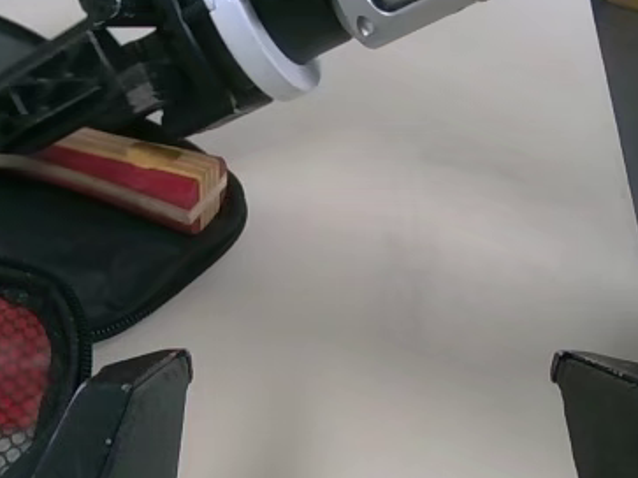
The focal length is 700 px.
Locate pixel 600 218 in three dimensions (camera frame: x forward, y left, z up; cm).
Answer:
(30.7, -12.4, 0.9)

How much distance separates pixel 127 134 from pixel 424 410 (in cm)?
14.9

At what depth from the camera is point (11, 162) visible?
10.34 inches

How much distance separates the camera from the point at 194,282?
0.248 m

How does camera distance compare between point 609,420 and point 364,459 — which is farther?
point 364,459

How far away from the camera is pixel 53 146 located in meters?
0.258

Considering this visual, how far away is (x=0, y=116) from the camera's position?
24.8cm

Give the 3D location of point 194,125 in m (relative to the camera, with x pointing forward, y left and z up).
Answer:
(0.253, 0.044, 0.040)

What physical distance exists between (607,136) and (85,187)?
261 millimetres

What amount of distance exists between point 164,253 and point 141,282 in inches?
0.63

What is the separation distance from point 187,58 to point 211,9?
2.0 centimetres

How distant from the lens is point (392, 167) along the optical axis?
318 millimetres

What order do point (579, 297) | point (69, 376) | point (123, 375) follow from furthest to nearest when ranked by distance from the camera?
point (579, 297)
point (69, 376)
point (123, 375)

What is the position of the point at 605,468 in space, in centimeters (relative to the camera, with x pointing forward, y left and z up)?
(8.6, -3.7, -2.9)

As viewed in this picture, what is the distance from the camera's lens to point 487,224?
0.295m

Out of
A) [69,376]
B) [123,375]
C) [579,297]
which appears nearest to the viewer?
[123,375]

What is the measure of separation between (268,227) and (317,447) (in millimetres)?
102

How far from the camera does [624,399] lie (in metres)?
0.081

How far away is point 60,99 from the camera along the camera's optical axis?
241mm

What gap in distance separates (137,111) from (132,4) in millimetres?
35

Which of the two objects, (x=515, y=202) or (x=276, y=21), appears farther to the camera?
(x=515, y=202)

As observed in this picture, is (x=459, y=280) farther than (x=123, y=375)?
Yes

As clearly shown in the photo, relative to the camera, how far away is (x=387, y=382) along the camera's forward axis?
0.728 feet
